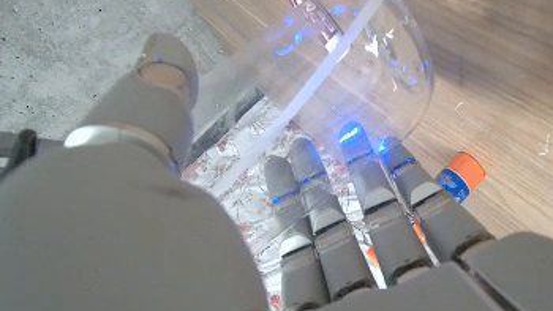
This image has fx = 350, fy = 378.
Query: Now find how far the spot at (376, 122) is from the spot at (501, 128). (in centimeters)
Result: About 10.8 cm.
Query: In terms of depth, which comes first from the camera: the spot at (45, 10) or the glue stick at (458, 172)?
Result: The glue stick at (458, 172) is closer.
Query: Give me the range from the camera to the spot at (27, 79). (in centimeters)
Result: It's about 82.4 cm away.
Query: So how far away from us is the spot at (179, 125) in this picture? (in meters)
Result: Around 0.098 m.
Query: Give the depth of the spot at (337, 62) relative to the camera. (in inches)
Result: About 5.3 in.
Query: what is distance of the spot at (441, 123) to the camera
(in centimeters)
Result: Approximately 25.2 cm.
